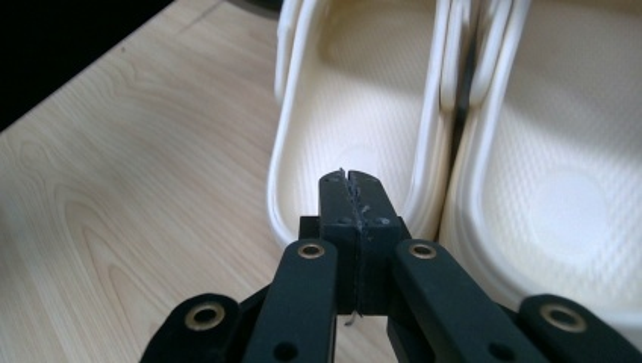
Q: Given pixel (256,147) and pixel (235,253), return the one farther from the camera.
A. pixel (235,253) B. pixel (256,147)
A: B
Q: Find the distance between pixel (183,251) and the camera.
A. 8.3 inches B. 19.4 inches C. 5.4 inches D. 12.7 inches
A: A
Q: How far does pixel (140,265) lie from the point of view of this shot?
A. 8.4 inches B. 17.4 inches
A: A
